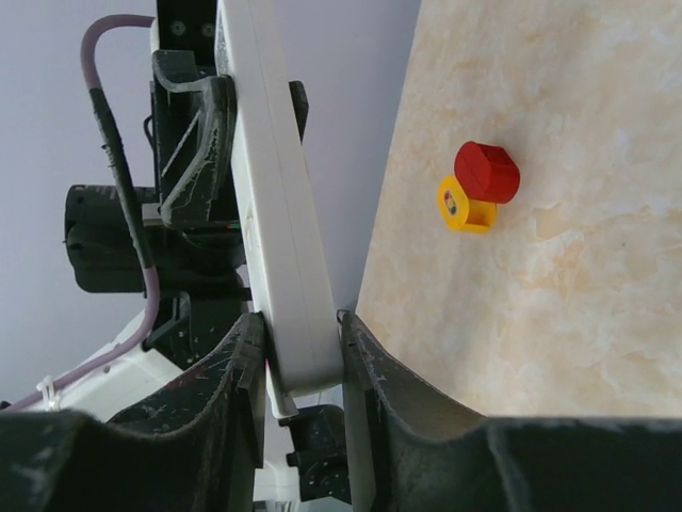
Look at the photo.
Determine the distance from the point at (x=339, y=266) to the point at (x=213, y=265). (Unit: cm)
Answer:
44.4 cm
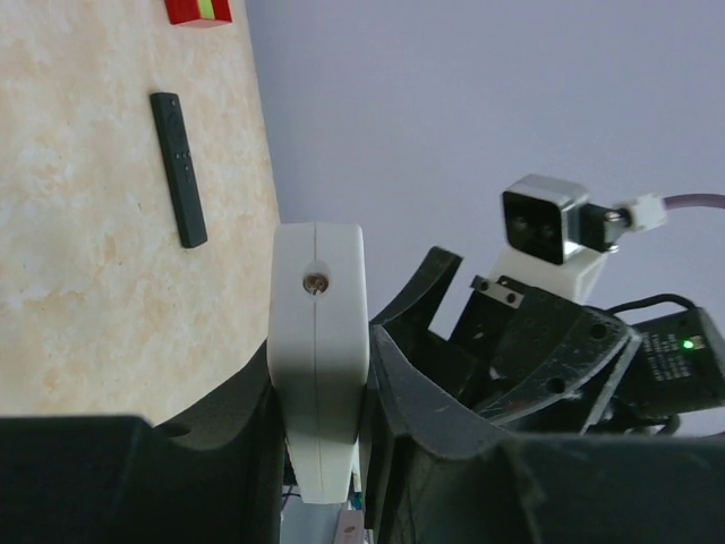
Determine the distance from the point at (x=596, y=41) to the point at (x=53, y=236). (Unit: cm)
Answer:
74.0 cm
